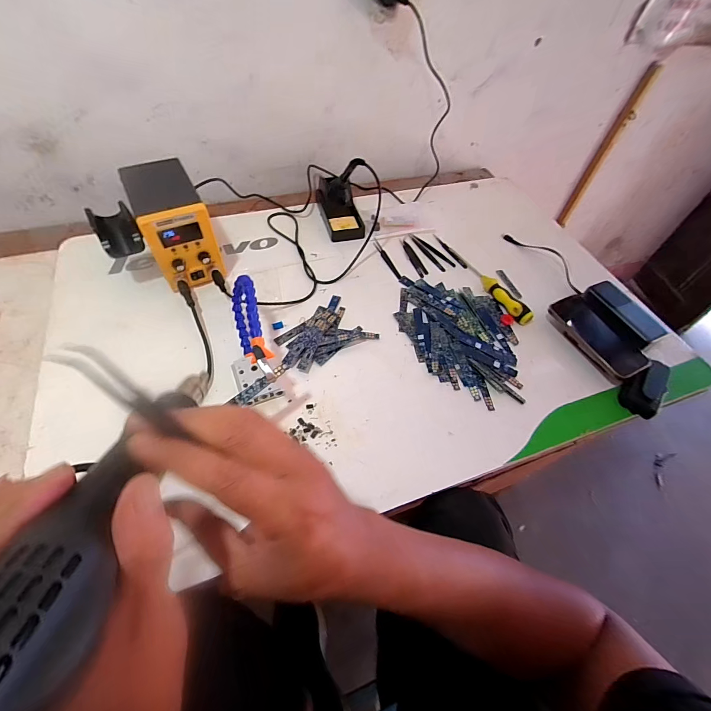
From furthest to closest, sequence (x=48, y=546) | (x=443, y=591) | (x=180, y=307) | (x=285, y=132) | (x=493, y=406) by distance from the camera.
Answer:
(x=285, y=132), (x=180, y=307), (x=493, y=406), (x=443, y=591), (x=48, y=546)

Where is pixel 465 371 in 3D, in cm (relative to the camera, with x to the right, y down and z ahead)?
(16.6, 2.4, 52.4)

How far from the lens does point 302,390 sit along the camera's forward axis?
0.50m

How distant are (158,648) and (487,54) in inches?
39.99

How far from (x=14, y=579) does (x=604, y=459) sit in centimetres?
148.2

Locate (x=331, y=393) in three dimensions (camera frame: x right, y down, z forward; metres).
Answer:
(-0.034, 0.055, 0.497)

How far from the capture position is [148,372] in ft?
1.63

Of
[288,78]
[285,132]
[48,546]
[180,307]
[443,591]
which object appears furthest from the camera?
[285,132]

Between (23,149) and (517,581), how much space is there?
937 millimetres

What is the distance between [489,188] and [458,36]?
29.3 cm

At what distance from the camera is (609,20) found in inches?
29.49

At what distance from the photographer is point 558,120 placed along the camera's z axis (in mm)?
930

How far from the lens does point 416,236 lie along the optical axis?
69.6cm

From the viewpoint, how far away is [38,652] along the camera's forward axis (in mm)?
101

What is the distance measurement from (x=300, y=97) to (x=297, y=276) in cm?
35.8

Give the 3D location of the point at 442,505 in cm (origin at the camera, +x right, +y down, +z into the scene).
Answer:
(10.7, 18.5, 42.8)

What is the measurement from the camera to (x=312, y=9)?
0.57 metres

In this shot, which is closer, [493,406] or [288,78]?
[493,406]

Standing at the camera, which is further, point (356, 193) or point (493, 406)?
point (356, 193)

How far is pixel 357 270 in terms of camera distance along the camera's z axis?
0.64 metres

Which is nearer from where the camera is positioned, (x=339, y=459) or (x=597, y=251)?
(x=339, y=459)

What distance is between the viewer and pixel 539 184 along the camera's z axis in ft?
3.45

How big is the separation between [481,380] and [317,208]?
19.32 inches
